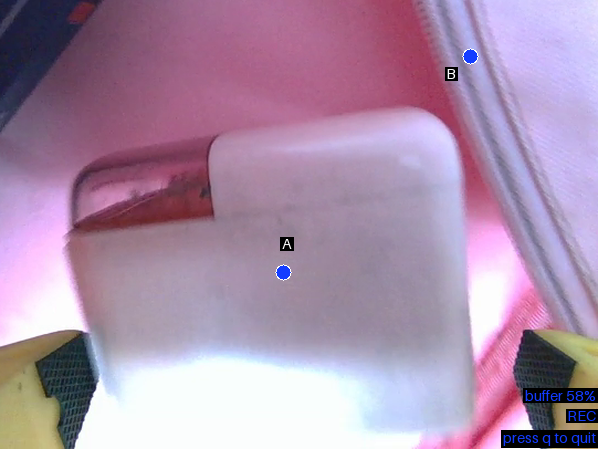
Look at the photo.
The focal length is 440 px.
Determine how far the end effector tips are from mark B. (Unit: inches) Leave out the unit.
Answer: 2.9
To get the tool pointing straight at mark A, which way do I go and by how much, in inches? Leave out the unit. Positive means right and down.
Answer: [-0.2, -0.9]
